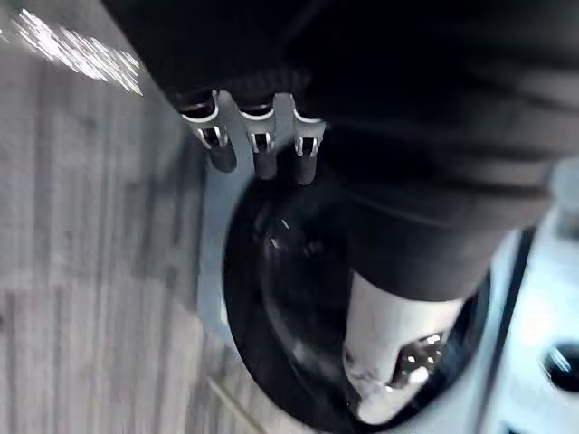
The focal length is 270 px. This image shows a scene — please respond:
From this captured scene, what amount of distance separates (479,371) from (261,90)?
389mm

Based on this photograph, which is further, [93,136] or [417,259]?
[93,136]

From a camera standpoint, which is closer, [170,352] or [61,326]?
[61,326]

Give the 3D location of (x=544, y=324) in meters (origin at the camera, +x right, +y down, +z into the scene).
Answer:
(0.251, 0.099, 0.275)

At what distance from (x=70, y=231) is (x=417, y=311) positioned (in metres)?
0.688

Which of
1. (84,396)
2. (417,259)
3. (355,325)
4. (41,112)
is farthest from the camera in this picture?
(84,396)

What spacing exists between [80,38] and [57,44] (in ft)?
0.137

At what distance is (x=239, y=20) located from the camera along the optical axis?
5.0 centimetres

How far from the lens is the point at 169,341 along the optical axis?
2.604ft

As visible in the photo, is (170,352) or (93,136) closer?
(93,136)

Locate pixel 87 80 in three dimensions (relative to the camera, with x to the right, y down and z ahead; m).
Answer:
(-0.396, -0.278, 0.519)

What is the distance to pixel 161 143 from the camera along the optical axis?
25.39 inches

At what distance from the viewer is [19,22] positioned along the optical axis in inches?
16.89

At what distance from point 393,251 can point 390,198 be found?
15mm

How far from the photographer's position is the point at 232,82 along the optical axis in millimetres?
61

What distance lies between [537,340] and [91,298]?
0.785 meters

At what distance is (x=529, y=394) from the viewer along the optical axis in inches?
11.37

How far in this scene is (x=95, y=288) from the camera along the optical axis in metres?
0.618

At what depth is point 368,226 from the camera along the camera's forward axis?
0.070 metres

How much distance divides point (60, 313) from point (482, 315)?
2.481ft

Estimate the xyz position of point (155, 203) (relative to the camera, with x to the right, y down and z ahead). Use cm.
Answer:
(-34.3, -5.4, 66.8)

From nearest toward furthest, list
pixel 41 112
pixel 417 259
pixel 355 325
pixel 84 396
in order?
pixel 417 259 → pixel 355 325 → pixel 41 112 → pixel 84 396

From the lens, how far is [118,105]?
567 millimetres
